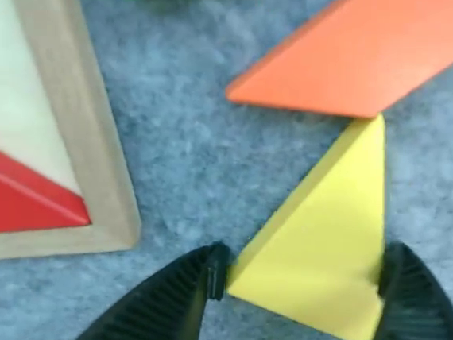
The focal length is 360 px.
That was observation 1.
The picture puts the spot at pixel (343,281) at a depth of 11.0 cm.
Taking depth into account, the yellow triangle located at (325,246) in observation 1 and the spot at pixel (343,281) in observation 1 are 1.6 cm apart.
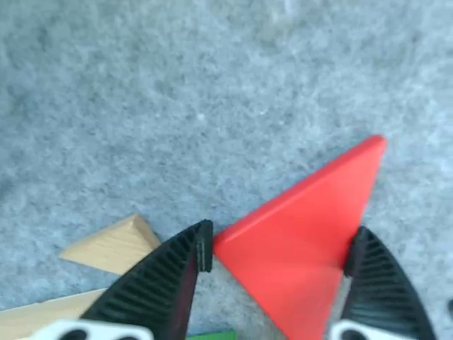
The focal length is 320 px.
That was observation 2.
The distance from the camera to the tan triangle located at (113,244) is 11.2 cm.
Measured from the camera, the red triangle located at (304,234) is 10.8 cm away.
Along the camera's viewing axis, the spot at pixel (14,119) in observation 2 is 10.9 cm out.
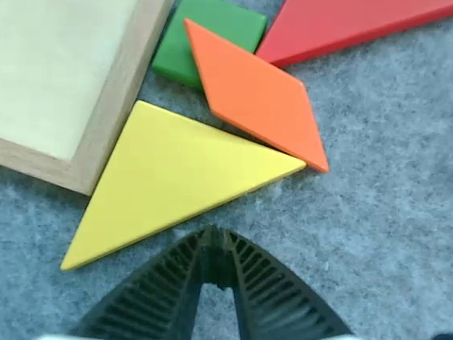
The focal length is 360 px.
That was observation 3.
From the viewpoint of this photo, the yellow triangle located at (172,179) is 12.9 cm away.
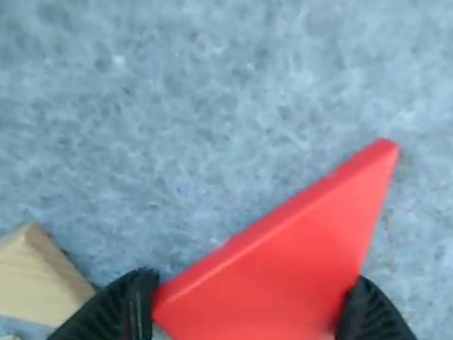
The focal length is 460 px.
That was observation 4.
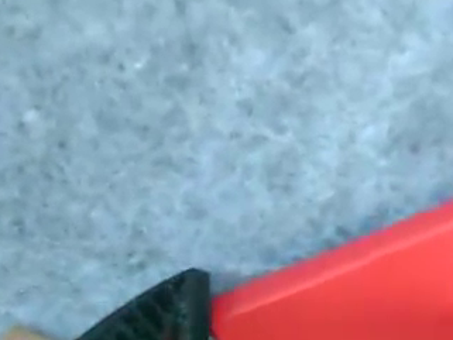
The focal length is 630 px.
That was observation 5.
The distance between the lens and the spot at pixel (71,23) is 10.5 cm.
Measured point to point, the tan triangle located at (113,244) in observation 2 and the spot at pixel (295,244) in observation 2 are 6.3 cm apart.
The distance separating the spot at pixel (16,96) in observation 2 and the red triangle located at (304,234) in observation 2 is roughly 10.7 cm.
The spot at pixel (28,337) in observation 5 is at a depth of 12.3 cm.
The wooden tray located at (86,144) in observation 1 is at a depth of 8.5 cm.
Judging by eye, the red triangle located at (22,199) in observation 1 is 9.1 cm from the camera.
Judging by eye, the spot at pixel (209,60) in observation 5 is 10.4 cm from the camera.
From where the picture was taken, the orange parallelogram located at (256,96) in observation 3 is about 12.7 cm away.
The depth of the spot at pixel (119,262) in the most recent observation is 11.9 cm.
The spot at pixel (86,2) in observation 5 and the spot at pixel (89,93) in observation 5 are 1.5 cm apart.
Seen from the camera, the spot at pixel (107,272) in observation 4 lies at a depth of 11.4 cm.
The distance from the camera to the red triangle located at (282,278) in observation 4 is 10.5 cm.
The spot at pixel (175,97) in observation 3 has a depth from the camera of 14.5 cm.
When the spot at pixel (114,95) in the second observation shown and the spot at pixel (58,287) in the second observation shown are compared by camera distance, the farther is the spot at pixel (58,287) in the second observation shown.
